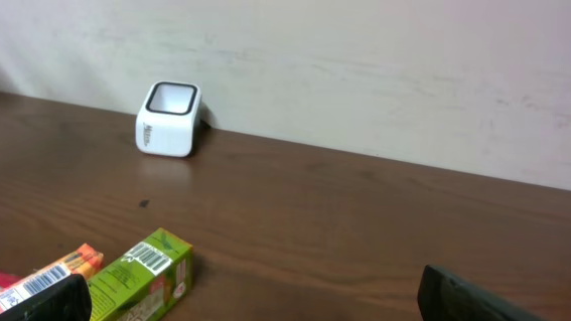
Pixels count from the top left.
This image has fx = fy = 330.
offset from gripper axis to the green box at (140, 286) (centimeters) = 7.3 to the left, 8.7 down
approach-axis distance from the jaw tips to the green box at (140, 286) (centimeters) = 9.9
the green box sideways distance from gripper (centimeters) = 7.3 to the left
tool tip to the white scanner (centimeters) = 42.7
